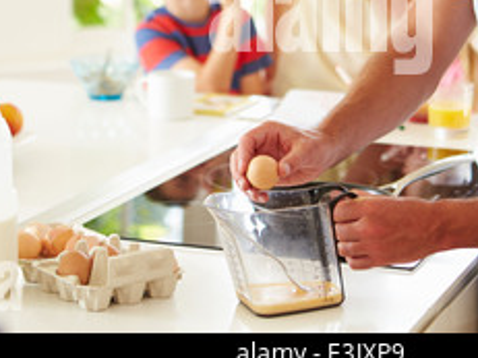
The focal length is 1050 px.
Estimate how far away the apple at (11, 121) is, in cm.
164.0
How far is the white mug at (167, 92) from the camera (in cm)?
194.2
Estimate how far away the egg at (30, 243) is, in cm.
114.1
